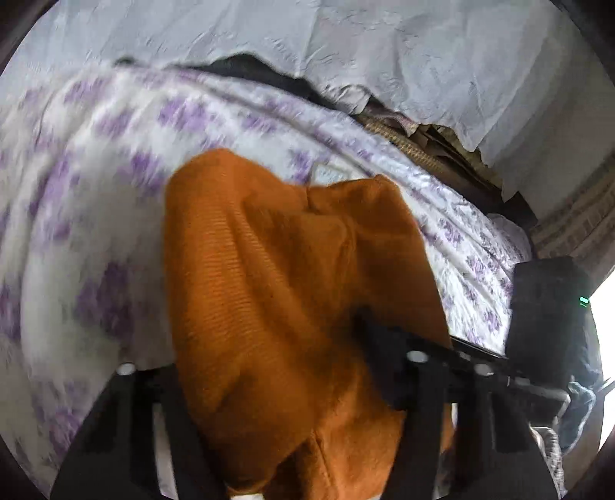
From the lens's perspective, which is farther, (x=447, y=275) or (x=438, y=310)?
(x=447, y=275)

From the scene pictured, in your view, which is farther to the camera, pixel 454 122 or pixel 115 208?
pixel 454 122

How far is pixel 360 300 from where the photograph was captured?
0.128m

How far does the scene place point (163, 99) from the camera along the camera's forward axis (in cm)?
18.1

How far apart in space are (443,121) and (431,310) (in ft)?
1.627

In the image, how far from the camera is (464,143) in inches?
16.47

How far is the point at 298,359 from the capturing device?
3.98 inches

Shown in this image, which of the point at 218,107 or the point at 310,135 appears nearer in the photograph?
the point at 218,107

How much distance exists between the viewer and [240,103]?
0.250 m

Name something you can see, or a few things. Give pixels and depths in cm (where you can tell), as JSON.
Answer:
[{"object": "orange knit garment", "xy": [291, 292], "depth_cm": 11.5}, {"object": "floral bedsheet", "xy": [97, 239]}]

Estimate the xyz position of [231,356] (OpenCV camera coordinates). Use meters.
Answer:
(-0.028, 0.040, 0.082)

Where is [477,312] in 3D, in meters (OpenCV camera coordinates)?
(0.254, 0.088, 0.272)

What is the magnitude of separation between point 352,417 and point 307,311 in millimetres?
61

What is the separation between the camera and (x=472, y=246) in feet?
1.101

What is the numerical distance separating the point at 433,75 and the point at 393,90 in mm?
100

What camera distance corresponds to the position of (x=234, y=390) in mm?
76

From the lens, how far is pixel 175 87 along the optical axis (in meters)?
0.201
